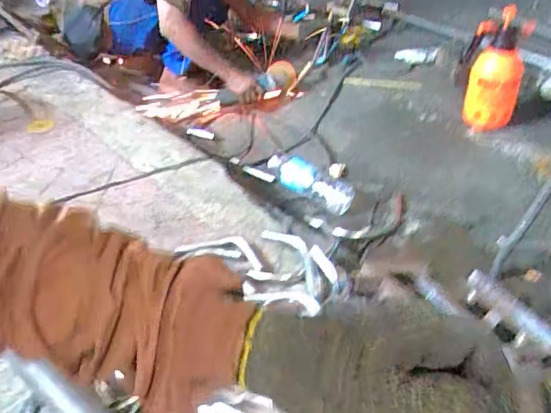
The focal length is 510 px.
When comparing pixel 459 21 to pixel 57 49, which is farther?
pixel 459 21

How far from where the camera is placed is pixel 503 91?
1.422 metres

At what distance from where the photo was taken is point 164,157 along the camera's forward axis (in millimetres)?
1347

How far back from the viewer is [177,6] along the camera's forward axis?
5.073 ft

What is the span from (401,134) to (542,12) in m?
1.189

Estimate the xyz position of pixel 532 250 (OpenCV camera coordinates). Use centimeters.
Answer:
(56.8, 9.7, 112.9)

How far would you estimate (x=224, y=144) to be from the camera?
5.637 feet

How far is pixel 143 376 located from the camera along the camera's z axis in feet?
1.018

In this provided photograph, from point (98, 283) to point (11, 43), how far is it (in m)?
1.844

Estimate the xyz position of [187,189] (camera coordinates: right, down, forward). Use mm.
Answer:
(-203, -40, 1171)

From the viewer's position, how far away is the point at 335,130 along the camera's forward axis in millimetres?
1619

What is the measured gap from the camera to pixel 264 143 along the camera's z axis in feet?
5.434

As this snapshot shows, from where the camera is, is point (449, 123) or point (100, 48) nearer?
point (449, 123)

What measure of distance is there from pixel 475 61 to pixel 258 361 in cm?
134.7

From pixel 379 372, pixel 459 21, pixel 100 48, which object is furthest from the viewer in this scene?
pixel 459 21

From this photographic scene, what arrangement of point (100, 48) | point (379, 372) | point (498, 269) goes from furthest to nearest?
point (100, 48), point (498, 269), point (379, 372)

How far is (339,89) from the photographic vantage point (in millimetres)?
1732

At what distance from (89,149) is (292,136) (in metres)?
0.628

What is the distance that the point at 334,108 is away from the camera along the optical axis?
64.26 inches

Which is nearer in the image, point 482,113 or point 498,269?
point 498,269

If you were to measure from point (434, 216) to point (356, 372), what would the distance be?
1.085 m

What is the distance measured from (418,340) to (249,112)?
1.543 metres

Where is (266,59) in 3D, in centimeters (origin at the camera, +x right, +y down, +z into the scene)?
(-3.8, -59.8, 207.3)
